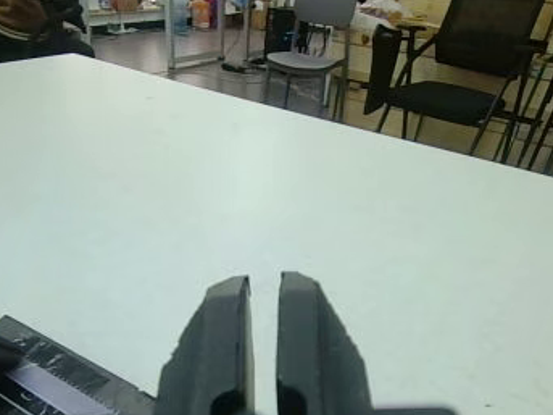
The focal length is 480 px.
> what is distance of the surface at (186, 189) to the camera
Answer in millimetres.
about 481 mm
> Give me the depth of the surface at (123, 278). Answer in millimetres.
about 329 mm
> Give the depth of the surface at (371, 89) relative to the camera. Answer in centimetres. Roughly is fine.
about 251 cm
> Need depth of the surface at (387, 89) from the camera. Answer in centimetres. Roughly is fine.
about 242 cm
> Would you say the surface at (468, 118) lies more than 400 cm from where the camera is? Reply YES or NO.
NO
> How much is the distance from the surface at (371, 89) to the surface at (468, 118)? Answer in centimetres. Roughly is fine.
about 54 cm
